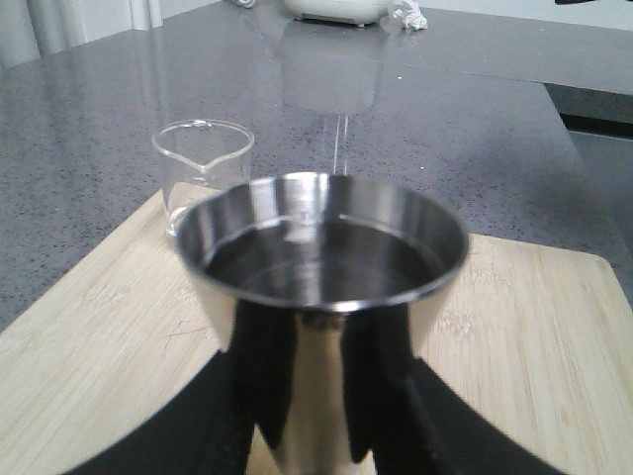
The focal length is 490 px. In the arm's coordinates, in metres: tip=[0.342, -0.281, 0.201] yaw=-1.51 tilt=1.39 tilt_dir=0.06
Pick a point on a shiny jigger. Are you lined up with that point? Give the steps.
Shiny jigger: at (321, 274)
Spot straight below the gripper: (315, 356)
Offset right in the picture ≈ 0.000 m
Offset up in the picture ≈ -0.002 m
Picture right, in the arm's axes = (cos(yaw), sin(yaw)) = (cos(-1.51), sin(-1.51)) = (0.061, -0.998)
Picture up, in the arm's axes = (-sin(yaw), cos(yaw)) = (0.998, 0.061)
Move = offset right · picture right + offset up · picture up = 0.000 · (0.061, -0.998) + (-0.002) · (0.998, 0.061) = (-0.002, 0.000) m
Goal = tip + move = (0.342, -0.281) + (-0.002, 0.000) = (0.340, -0.281) m
Distance to move = √((-0.002)² + 0.000²) = 0.002 m
Lined up (within 0.02 m)? 0.002 < 0.02, so yes
